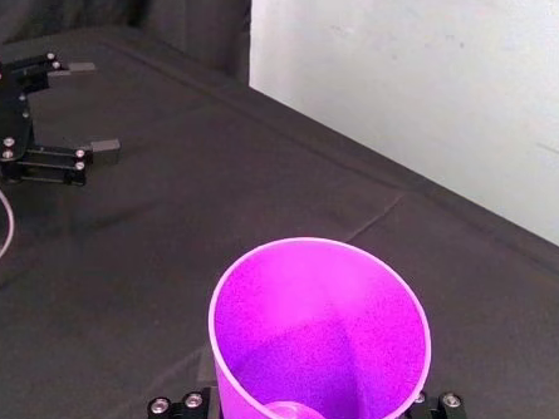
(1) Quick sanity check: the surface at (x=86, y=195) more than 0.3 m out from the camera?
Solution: Yes
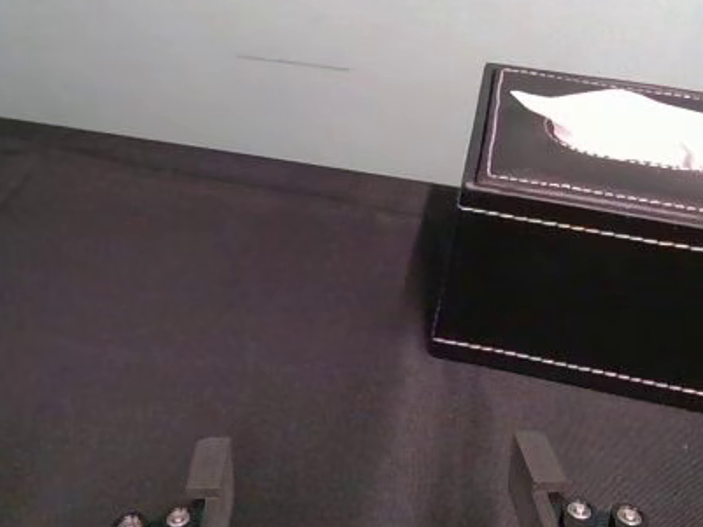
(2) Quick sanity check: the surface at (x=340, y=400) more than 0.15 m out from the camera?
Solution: Yes
